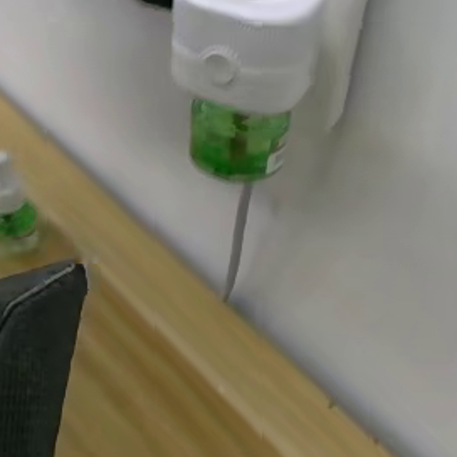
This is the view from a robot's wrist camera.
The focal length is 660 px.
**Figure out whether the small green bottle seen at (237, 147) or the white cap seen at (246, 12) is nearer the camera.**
the white cap

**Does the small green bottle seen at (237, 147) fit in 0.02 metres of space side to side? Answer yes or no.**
no

